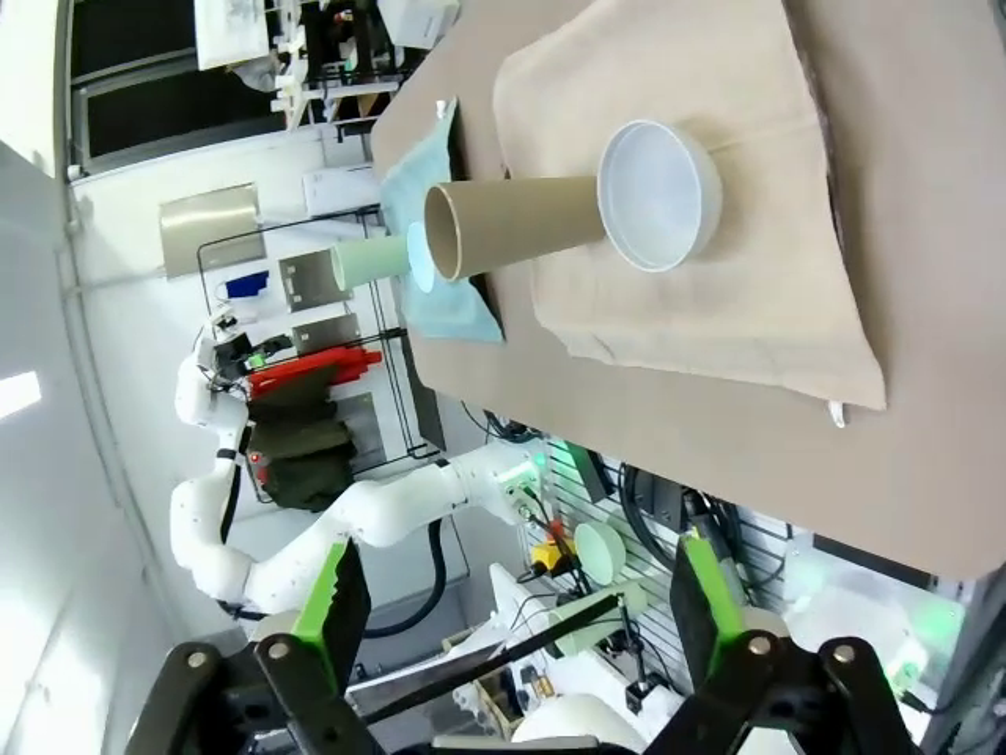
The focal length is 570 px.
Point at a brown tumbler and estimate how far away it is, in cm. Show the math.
Position in the image: (517, 220)
Edges: (505, 179), (520, 261)
Apparent size = √((520 - 505)² + (261 - 179)²) = 83 px
Actual size ≈ 7.4 cm
Depth = focal length × actual size / apparent size = 570 × 7.4 / 83 = 50.8 cm
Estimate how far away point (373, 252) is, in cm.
96.0
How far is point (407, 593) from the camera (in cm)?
448.9
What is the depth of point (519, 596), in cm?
131.2
